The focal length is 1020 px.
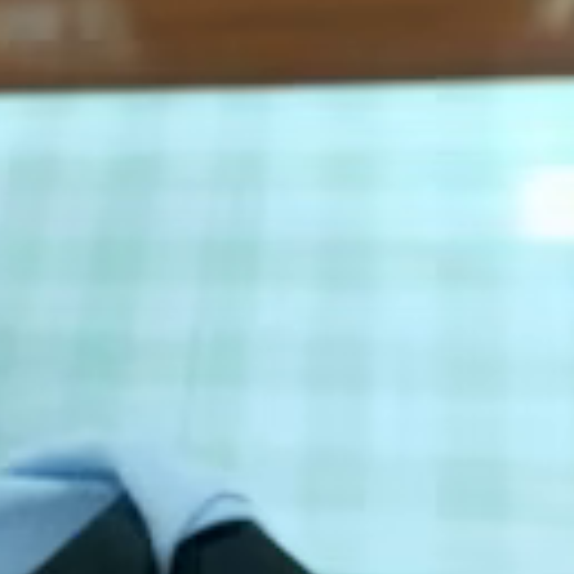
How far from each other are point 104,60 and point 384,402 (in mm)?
357

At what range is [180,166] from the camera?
2.384 feet

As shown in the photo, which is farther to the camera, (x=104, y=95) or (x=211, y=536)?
(x=104, y=95)

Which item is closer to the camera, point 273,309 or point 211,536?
point 211,536

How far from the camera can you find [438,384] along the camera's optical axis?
63.1 cm

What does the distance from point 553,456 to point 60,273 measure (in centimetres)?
33.5

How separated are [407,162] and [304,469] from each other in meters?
0.23

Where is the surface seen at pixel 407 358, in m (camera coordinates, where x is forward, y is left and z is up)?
(0.643, -0.073, -0.044)

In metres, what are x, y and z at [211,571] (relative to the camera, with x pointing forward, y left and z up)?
(0.151, 0.011, -0.042)

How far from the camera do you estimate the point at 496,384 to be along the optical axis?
630mm

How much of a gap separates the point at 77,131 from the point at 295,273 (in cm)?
20.6

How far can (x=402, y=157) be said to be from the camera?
715mm

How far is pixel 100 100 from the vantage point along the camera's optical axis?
0.76m

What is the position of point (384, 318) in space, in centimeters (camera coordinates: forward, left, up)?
(65.9, -6.1, -2.0)

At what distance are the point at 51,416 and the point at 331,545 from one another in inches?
7.57

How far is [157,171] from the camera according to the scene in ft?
2.38

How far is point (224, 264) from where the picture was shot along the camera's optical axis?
68.8 centimetres

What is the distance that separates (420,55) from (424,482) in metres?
0.32

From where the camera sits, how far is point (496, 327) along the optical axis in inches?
25.72

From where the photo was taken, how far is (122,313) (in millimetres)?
671
